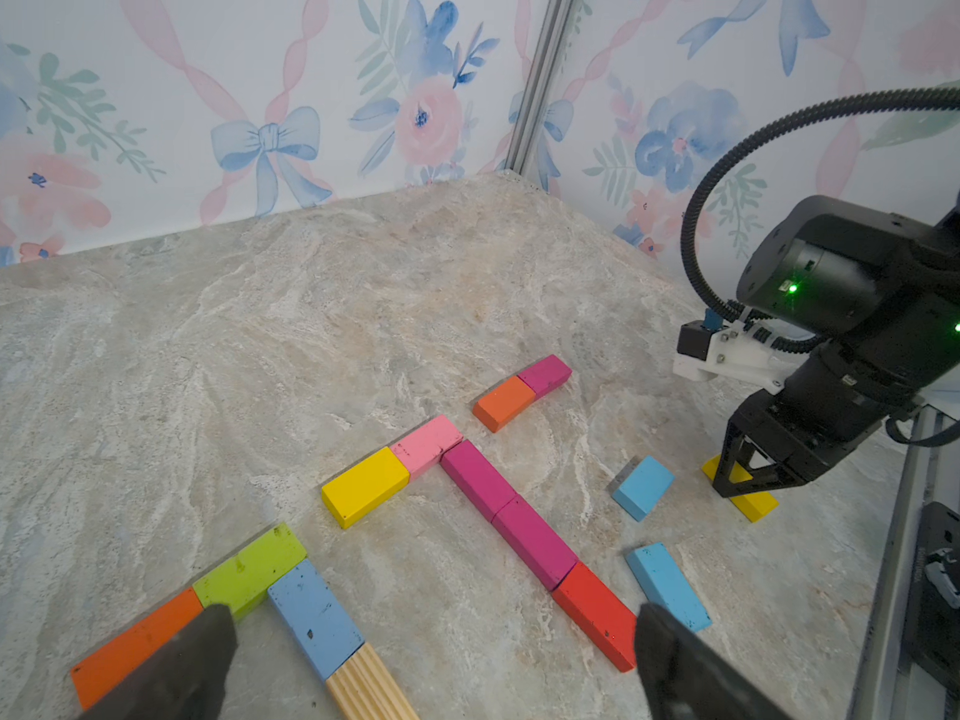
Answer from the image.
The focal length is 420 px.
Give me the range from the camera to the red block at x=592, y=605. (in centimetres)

Roughly 28.4 centimetres from the viewpoint.

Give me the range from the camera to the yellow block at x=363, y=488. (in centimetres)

Roughly 30.9 centimetres from the viewpoint.

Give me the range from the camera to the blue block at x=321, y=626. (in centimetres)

Roughly 24.7 centimetres from the viewpoint.

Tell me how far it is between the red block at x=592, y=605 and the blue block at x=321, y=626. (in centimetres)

Straight line: 17.7 centimetres.

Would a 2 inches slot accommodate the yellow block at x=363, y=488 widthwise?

Yes.

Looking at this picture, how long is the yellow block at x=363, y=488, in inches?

Somewhere around 2.4 inches.

